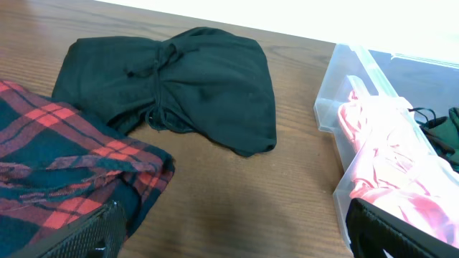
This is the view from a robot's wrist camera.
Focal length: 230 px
the black garment seen at (x=188, y=81) along-axis distance ahead of gripper (cm)	21
the black garment seen at (x=188, y=81) left-right offset from the fingertips (cm; count right as positive)	-5
